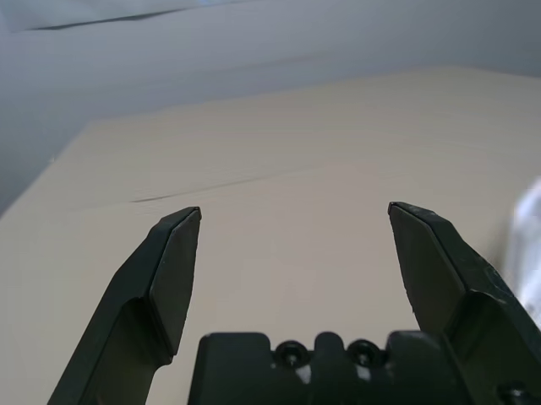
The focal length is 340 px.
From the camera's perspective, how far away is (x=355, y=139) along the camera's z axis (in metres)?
0.582

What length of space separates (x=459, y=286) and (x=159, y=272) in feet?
0.241

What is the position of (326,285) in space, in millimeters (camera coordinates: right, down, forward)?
(50, 72, 287)

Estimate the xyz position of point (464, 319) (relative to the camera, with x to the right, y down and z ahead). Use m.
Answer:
(0.047, 0.028, 0.079)

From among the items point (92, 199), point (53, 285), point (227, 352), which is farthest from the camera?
point (92, 199)

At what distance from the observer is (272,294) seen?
28.3 centimetres

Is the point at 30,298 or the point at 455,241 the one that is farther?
the point at 30,298

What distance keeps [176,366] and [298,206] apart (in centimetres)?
23.1

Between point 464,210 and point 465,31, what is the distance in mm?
872

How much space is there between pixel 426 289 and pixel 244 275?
8.90 inches

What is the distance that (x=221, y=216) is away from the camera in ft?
1.324

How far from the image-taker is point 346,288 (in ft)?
0.923

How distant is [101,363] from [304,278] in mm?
245

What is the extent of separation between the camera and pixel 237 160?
554 mm

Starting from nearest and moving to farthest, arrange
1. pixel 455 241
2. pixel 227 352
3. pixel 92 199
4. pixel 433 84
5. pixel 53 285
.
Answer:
pixel 227 352 → pixel 455 241 → pixel 53 285 → pixel 92 199 → pixel 433 84

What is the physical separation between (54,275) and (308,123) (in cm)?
51.7

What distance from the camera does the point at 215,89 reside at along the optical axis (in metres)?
0.965

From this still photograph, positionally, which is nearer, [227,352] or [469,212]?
[227,352]

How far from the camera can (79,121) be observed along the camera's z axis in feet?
3.229

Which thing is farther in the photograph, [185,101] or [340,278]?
[185,101]

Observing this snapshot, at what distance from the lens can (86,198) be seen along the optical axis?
1.594 feet

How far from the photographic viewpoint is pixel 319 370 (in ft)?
0.198

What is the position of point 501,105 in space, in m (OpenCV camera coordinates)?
(0.465, -0.193, 0.657)
